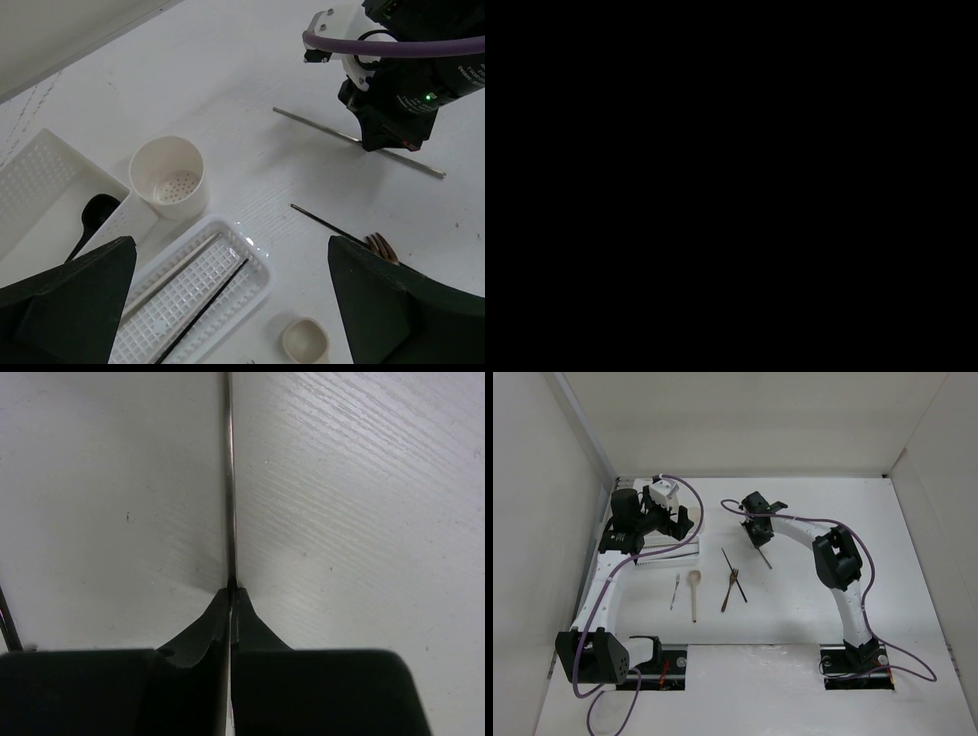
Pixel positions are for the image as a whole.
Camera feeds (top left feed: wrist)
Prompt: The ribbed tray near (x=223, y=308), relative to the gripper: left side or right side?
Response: left

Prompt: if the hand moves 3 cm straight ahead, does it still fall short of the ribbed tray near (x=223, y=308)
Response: yes

